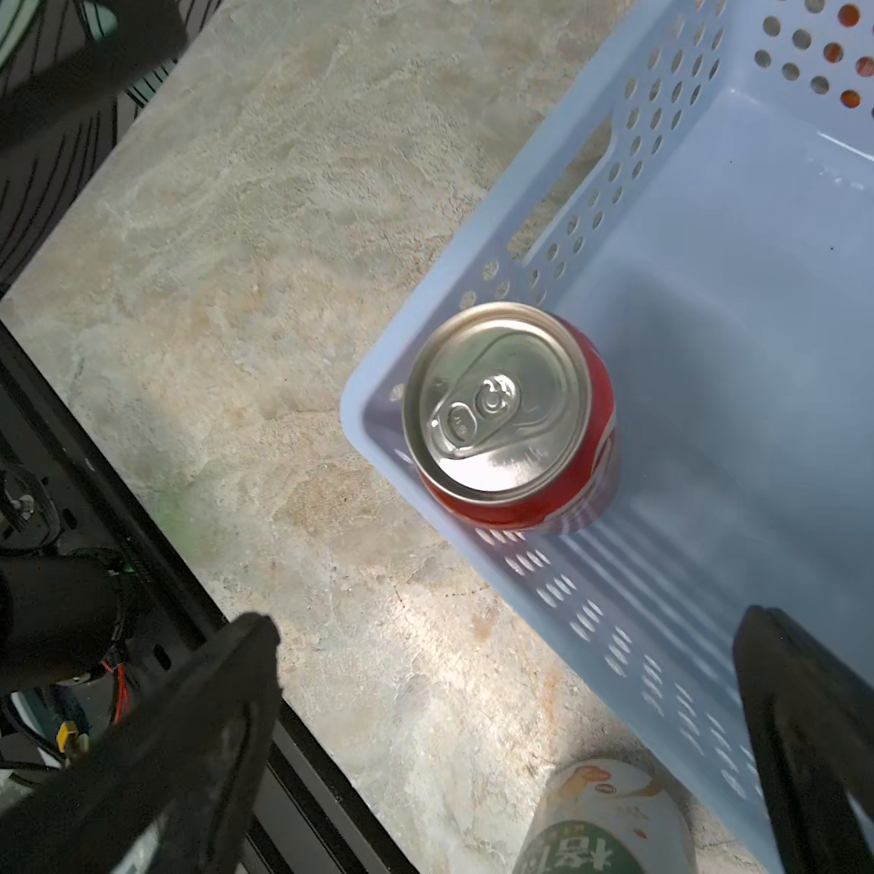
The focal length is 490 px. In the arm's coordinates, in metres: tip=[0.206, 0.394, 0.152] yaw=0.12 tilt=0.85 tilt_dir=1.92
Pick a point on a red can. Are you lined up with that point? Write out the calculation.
Red can: at (511, 398)
Where the gripper would land if lowered vertically: (576, 665)
Error right in the image ~ -0.003 m
Error up in the image ~ 0.072 m
Image right, in the arm's axes = (cos(yaw), sin(yaw)) = (cos(0.12), sin(0.12)) = (0.993, 0.120)
Image up, in the arm's axes = (-sin(yaw), cos(yaw)) = (-0.120, 0.993)
Move = error right * image right + error up * image up = -0.003 * (0.993, 0.120) + 0.072 * (-0.120, 0.993) = (-0.012, 0.071) m
Goal = tip + move = (0.206, 0.394) + (-0.012, 0.071) = (0.194, 0.465) m
Distance to move = sqrt((-0.012)**2 + 0.071**2) = 0.072 m
Lined up (within 0.02 m)? 0.072 >= 0.02, so no
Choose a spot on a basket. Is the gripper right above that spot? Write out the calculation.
Basket: at (861, 256)
Where the gripper would land if lowered vertically: (576, 665)
Error right in the image ~ 0.140 m
Error up in the image ~ 0.166 m
Image right, in the arm's axes = (cos(yaw), sin(yaw)) = (cos(0.12), sin(0.12)) = (0.993, 0.120)
Image up, in the arm's axes = (-sin(yaw), cos(yaw)) = (-0.120, 0.993)
Move = error right * image right + error up * image up = 0.140 * (0.993, 0.120) + 0.166 * (-0.120, 0.993) = (0.119, 0.182) m
Goal = tip + move = (0.206, 0.394) + (0.119, 0.182) = (0.325, 0.576) m
Distance to move = sqrt(0.119**2 + 0.182**2) = 0.217 m
Lined up (within 0.02 m)? 0.217 >= 0.02, so no
